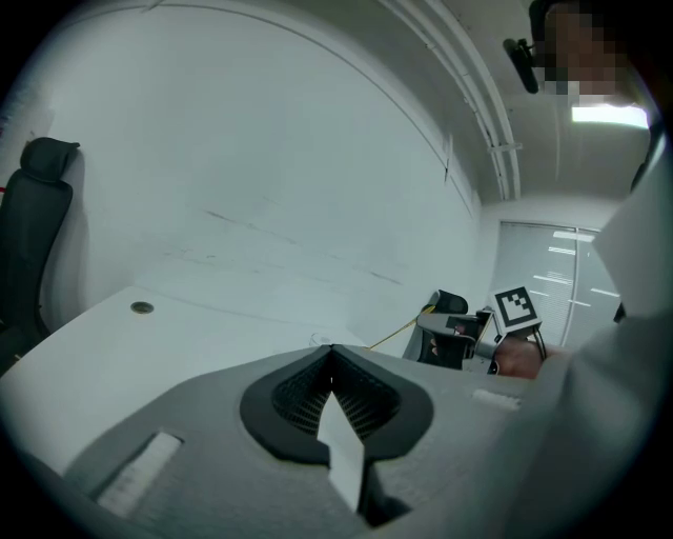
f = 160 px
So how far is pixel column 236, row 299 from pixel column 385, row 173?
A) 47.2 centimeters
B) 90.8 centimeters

B) 90.8 centimeters

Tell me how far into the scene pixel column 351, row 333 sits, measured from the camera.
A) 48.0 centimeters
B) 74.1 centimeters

B) 74.1 centimeters

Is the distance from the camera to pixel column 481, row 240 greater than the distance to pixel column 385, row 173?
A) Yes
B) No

A) Yes

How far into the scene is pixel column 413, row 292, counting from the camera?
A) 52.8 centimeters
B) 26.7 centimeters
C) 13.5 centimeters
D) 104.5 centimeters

D) 104.5 centimeters

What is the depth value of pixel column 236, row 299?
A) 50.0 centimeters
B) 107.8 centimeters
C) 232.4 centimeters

A) 50.0 centimeters

